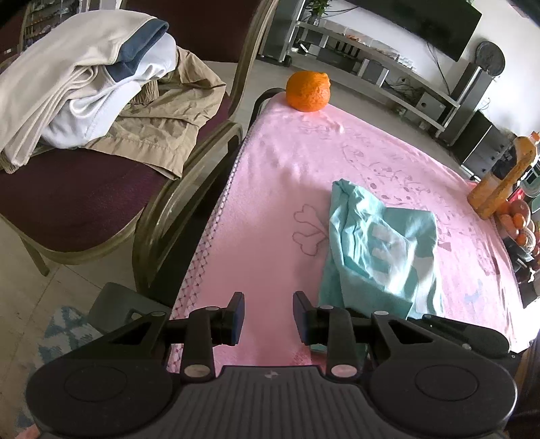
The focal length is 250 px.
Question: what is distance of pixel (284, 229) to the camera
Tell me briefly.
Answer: The estimated depth of pixel (284, 229) from the camera is 0.281 metres.

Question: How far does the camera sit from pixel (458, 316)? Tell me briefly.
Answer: The z-distance from the camera to pixel (458, 316) is 0.280 metres.

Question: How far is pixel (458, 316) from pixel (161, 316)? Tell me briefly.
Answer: The distance of pixel (458, 316) from pixel (161, 316) is about 0.378 metres.

